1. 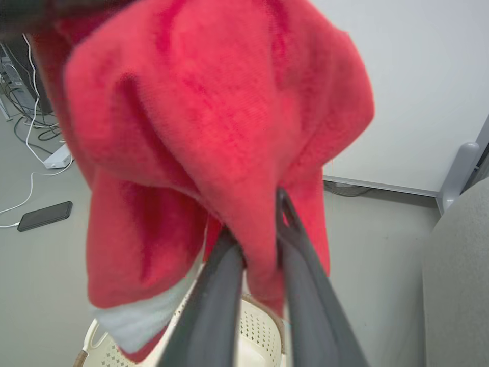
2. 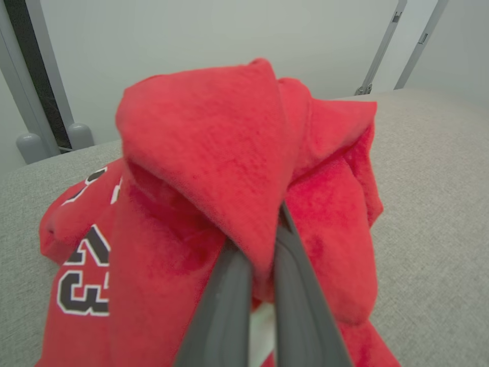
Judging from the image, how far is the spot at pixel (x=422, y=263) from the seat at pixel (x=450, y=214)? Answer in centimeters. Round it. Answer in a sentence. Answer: A straight line from the spot at pixel (x=422, y=263) to the seat at pixel (x=450, y=214) would be 9 cm long.
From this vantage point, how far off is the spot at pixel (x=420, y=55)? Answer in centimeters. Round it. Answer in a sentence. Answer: The z-distance from the camera to the spot at pixel (x=420, y=55) is 78 cm.
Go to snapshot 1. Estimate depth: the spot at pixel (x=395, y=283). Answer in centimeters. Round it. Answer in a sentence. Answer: The spot at pixel (x=395, y=283) appears at a camera distance of 54 cm.
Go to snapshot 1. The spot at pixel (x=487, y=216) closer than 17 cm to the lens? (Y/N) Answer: N
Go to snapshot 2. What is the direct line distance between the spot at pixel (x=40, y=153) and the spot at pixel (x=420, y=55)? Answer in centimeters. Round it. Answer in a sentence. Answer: The estimated distance from the spot at pixel (x=420, y=55) to the spot at pixel (x=40, y=153) is 109 cm.
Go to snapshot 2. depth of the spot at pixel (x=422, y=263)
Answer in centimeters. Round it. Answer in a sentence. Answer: The spot at pixel (x=422, y=263) lies at roughly 19 cm from the camera.
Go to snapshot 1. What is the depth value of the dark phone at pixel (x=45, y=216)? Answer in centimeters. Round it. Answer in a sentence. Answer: The dark phone at pixel (x=45, y=216) is at a depth of 86 cm.
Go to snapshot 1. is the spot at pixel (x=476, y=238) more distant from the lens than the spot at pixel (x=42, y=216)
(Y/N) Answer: N
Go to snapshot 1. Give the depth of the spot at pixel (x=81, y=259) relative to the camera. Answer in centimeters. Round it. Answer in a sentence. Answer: The estimated depth of the spot at pixel (x=81, y=259) from the camera is 70 cm.
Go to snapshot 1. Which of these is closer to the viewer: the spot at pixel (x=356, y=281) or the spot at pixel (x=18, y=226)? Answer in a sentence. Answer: From the camera's viewpoint, the closer of the spot at pixel (x=356, y=281) and the spot at pixel (x=18, y=226) is the spot at pixel (x=356, y=281).
